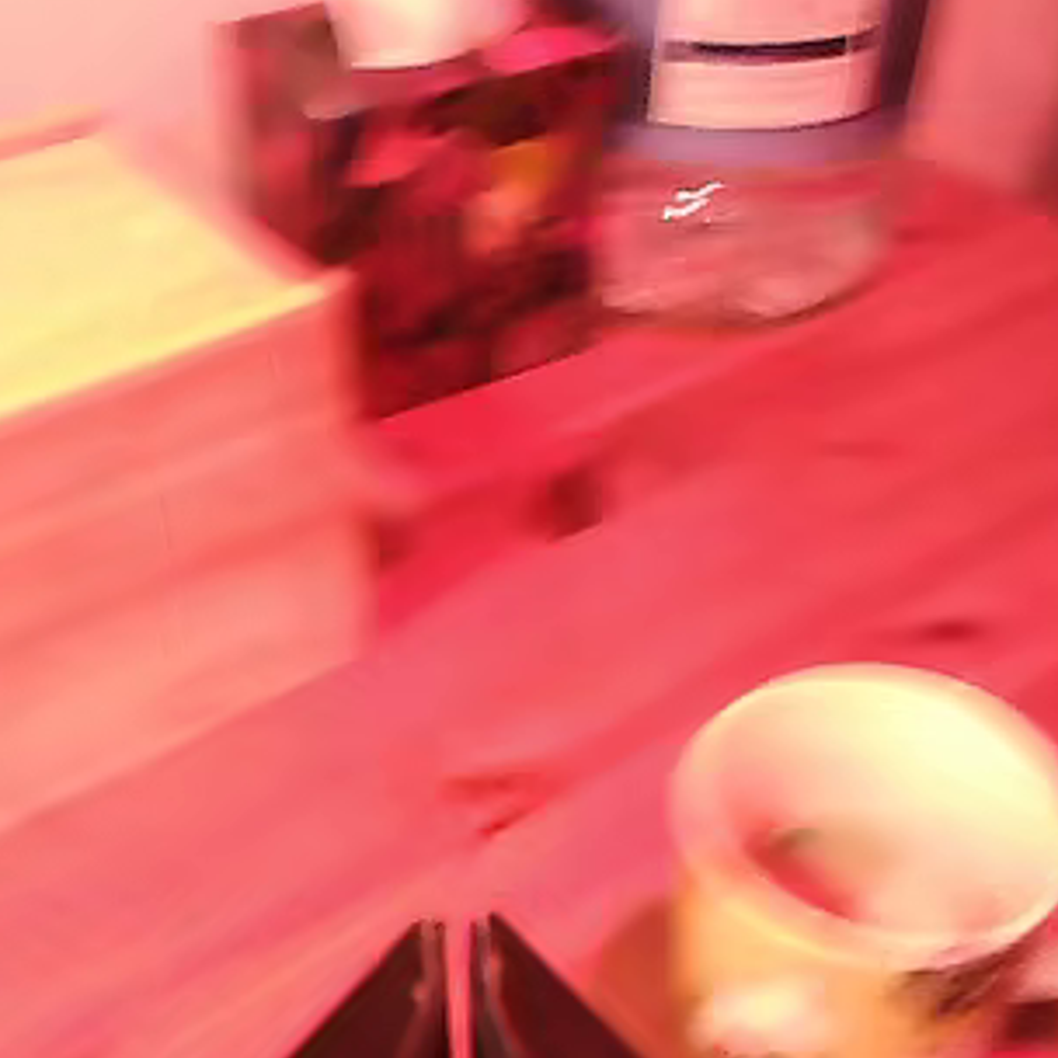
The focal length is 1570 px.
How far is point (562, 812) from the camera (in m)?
0.45
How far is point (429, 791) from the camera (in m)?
0.46
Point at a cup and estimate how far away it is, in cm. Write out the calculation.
Pixel: (885, 840)
Opposite edges: (691, 1011), (1056, 749)
Size in pixels = sqrt((1056 - 691)**2 + (1011 - 749)**2) = 449 px
True size ~ 10.5 cm
Depth = focal length * true size / size in pixels = 1570 * 10.5 / 449 = 36.7 cm
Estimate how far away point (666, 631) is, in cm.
50.3
